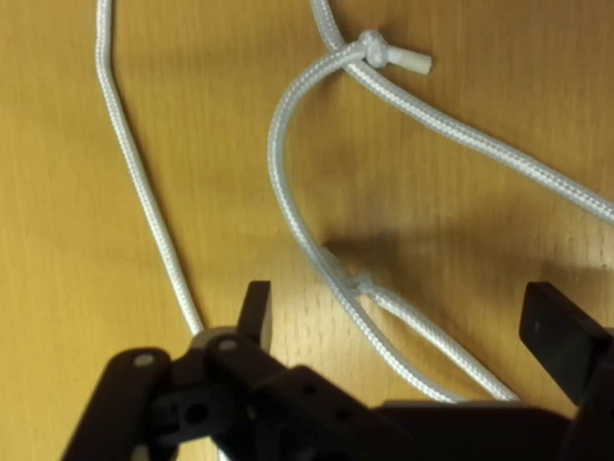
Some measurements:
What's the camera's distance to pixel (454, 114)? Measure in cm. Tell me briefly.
Seen from the camera, pixel (454, 114) lies at a depth of 17.1 cm.
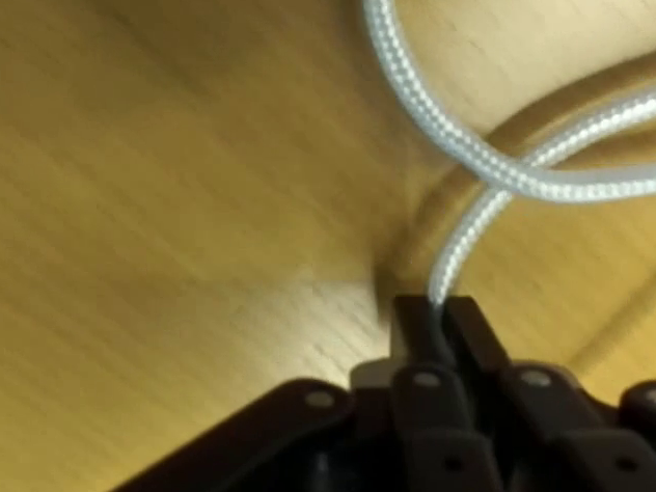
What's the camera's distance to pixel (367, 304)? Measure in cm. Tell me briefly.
Seen from the camera, pixel (367, 304) lies at a depth of 18.1 cm.
